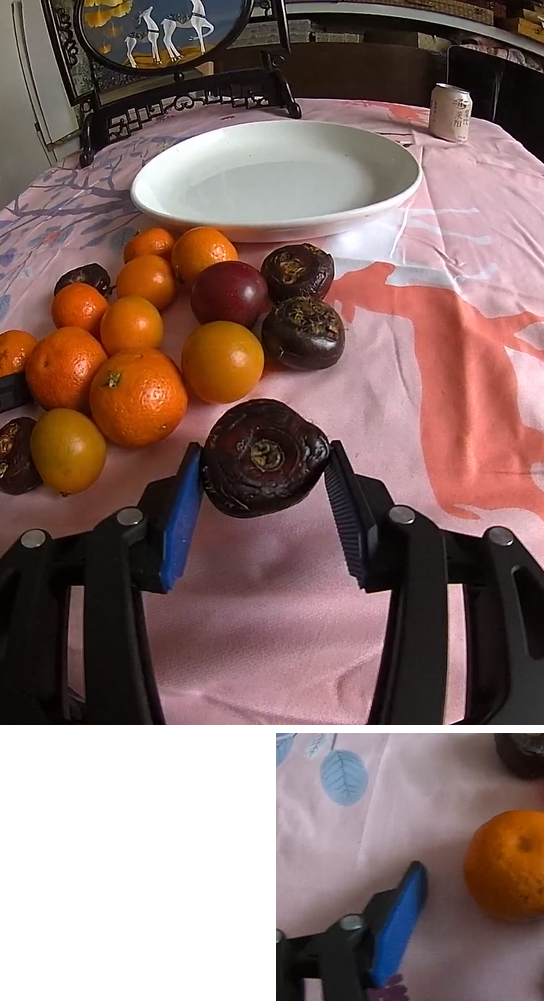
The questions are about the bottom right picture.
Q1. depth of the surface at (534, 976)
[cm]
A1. 11 cm.

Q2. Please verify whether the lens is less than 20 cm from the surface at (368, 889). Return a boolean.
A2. true

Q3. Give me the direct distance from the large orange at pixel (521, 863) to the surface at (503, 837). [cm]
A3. About 1 cm apart.

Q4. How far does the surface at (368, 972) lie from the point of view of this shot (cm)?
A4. About 8 cm.

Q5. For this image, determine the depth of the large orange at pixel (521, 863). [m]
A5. Looks like 0.09 m.

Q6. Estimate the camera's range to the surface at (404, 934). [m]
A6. The camera is 0.10 m from the surface at (404, 934).

